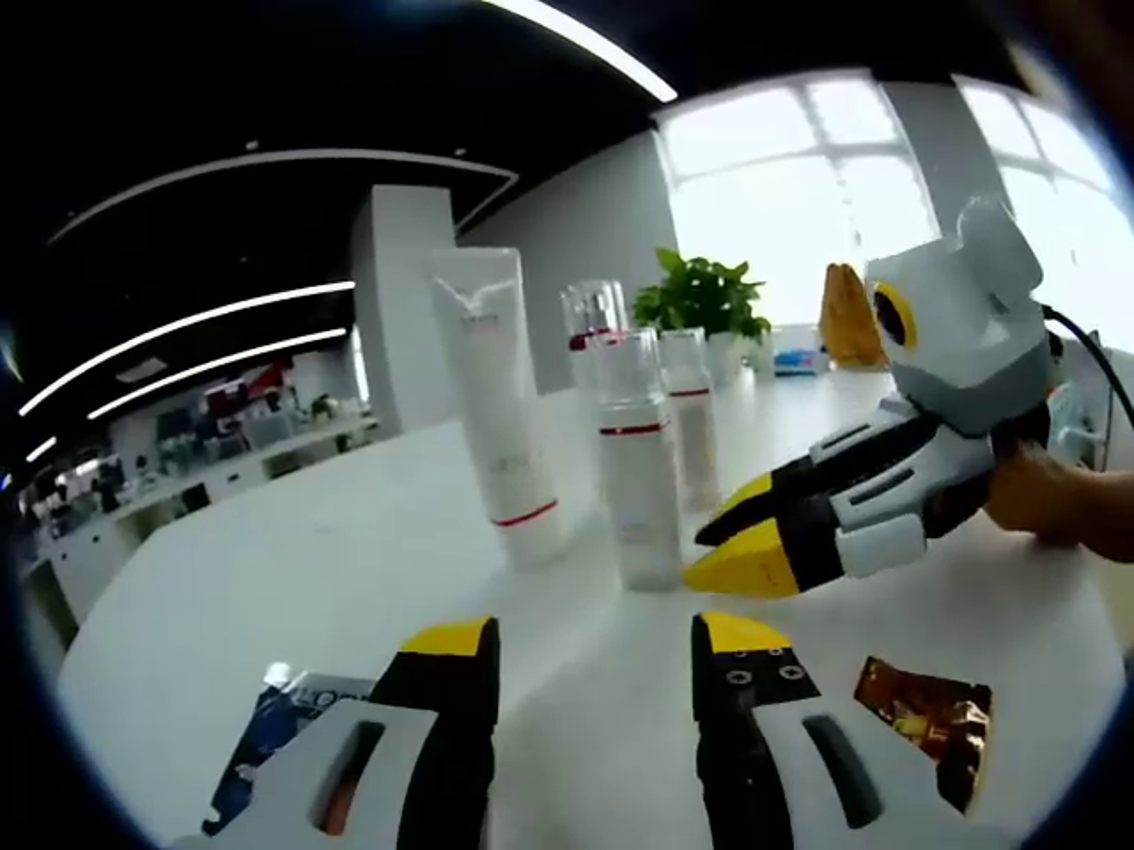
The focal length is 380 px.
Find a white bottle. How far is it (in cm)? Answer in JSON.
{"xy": [635, 438], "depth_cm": 15.9}
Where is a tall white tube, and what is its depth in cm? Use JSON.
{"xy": [479, 284], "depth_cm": 18.4}
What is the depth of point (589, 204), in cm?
249.4
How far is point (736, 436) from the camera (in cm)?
41.5
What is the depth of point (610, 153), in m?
2.240
